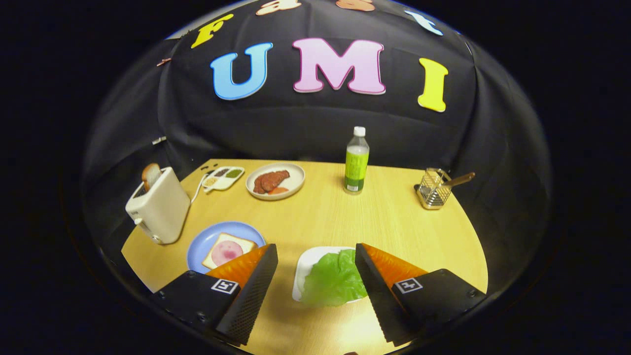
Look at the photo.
Operator: which is nearer, the spot at (325, 178) or the spot at (234, 161)
Robot: The spot at (325, 178)
Operator: which is nearer, the spot at (310, 290) or the spot at (439, 121)
Robot: The spot at (310, 290)
Operator: which is nearer, the spot at (262, 184) or the spot at (233, 238)
Robot: The spot at (233, 238)
Operator: What's the range from the camera to the spot at (443, 149) in inches?
Robot: 23.2 inches
Operator: Length of the straight line joining the spot at (325, 178) and the spot at (439, 121) in inches?
Robot: 23.1 inches
Operator: Between the spot at (233, 238) and the spot at (310, 290), what's the distance in inches?
Robot: 7.5 inches
